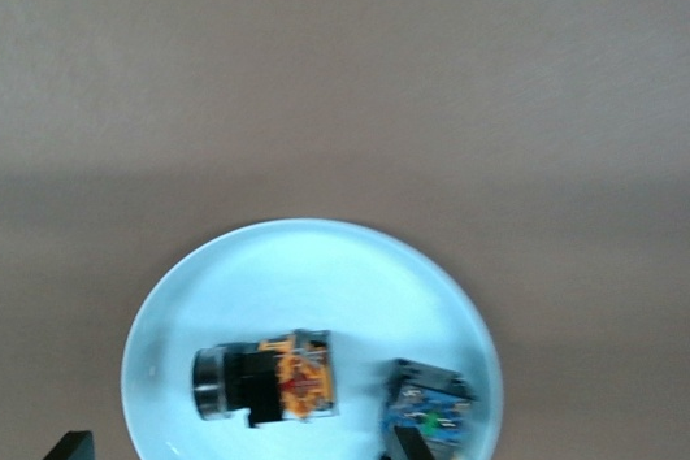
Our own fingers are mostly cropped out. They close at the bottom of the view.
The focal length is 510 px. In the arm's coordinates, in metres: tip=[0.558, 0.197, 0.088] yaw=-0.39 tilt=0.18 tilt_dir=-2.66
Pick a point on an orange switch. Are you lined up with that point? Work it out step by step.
Orange switch: pixel (268, 380)
Where the gripper would land: (276, 340)
Error right in the picture ≈ -0.002 m
Error up in the picture ≈ -0.014 m
Picture right, in the arm's axes = (cos(yaw), sin(yaw)) = (cos(-0.39), sin(-0.39)) = (0.925, -0.380)
Picture up, in the arm's axes = (-sin(yaw), cos(yaw)) = (0.380, 0.925)
Move = error right × picture right + error up × picture up = -0.002 × (0.925, -0.380) + (-0.014) × (0.380, 0.925) = (-0.007, -0.012) m
Target = tip + move = (0.558, 0.197) + (-0.007, -0.012) = (0.551, 0.185) m
Distance to move = √((-0.007)² + (-0.012)²) = 0.014 m
Lined up (within 0.02 m)? 0.014 < 0.02, so yes
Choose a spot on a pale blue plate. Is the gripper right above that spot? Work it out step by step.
Pale blue plate: pixel (287, 274)
Where the gripper would land: (276, 340)
Error right in the picture ≈ 0.004 m
Error up in the picture ≈ 0.029 m
Picture right, in the arm's axes = (cos(yaw), sin(yaw)) = (cos(-0.39), sin(-0.39)) = (0.925, -0.380)
Picture up, in the arm's axes = (-sin(yaw), cos(yaw)) = (0.380, 0.925)
Move = error right × picture right + error up × picture up = 0.004 × (0.925, -0.380) + 0.029 × (0.380, 0.925) = (0.015, 0.025) m
Target = tip + move = (0.558, 0.197) + (0.015, 0.025) = (0.573, 0.222) m
Distance to move = √(0.015² + 0.025²) = 0.029 m
Lined up (within 0.02 m)? 0.029 ≥ 0.02, so no
